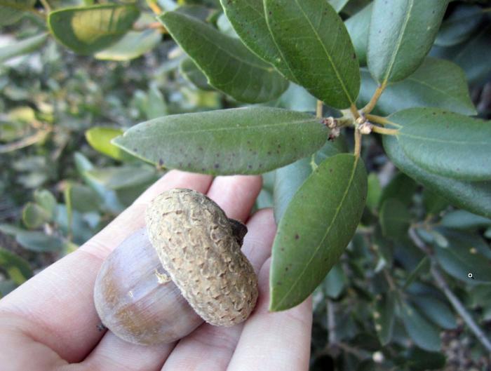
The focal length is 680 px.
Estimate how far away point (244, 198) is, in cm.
23.0
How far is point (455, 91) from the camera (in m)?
0.163
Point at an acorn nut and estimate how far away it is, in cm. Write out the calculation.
Location: (177, 273)
Opposite edges: (104, 325), (244, 225)
Span in pixels = sqrt((244 - 104)**2 + (325 - 225)**2) = 172 px
Real span ~ 4.6 cm
Depth = focal length * real span / span in pixels = 680 * 4.6 / 172 = 18.2 cm
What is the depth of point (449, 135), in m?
0.142
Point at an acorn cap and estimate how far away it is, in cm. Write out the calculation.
Location: (203, 254)
Opposite edges: (165, 191), (242, 320)
Span in pixels = sqrt((242 - 165)**2 + (320 - 191)**2) = 150 px
Real span ~ 3.9 cm
Depth = focal length * real span / span in pixels = 680 * 3.9 / 150 = 17.7 cm
